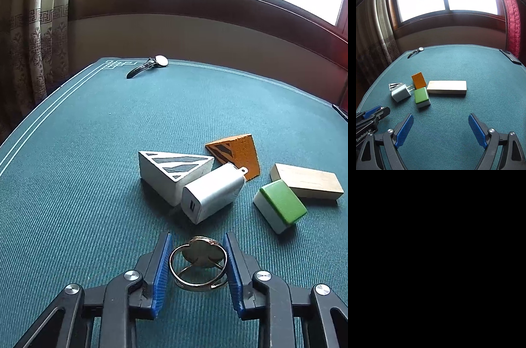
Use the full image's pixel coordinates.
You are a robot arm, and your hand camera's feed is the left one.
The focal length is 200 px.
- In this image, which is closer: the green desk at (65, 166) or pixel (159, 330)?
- pixel (159, 330)
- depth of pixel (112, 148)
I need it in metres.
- about 0.200 m
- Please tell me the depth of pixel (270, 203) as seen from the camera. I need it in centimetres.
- about 14.2 cm
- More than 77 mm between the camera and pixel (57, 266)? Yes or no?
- yes
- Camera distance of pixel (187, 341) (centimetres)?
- about 8.9 cm
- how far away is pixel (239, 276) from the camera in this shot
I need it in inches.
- about 3.0 in
